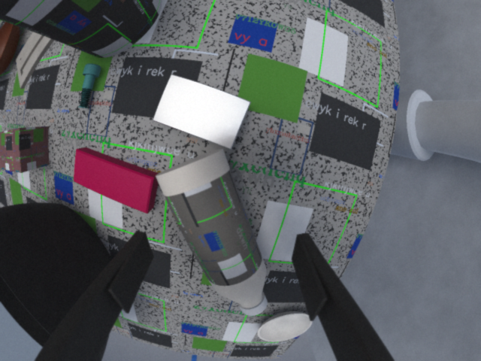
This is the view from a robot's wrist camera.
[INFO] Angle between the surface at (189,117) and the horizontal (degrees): 0
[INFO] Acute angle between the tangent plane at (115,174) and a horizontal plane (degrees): 0
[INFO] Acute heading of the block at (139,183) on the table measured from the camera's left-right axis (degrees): 19
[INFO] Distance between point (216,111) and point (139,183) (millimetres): 86
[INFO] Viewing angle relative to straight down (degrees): 14
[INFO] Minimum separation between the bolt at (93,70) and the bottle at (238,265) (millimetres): 110
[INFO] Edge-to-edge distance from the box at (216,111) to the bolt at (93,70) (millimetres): 84
